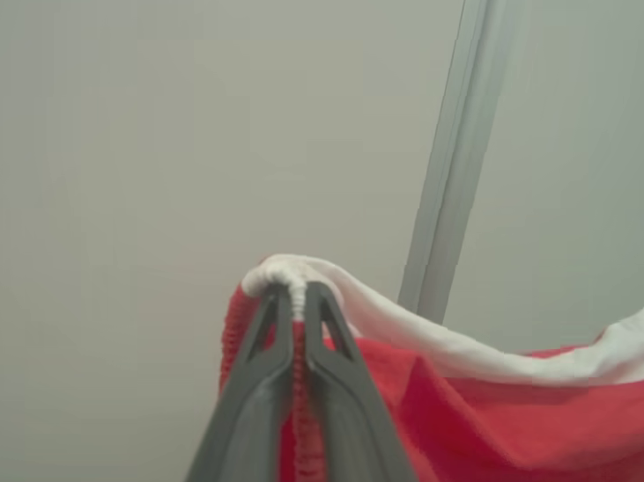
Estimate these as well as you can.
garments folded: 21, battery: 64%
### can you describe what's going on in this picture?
a dark grey gripper reaches up from the bottom of the frame and seems to be holding or touching a piece of red and white fabric. the fabric stretches off towards the right edge. behind it is a plain, pale greyish surface with a slanted grey strip running down it.

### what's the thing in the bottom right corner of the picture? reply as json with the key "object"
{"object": "red and white fabric"}

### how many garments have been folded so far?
21 garments have been folded so far.

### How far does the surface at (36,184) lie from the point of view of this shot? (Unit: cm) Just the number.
32.3

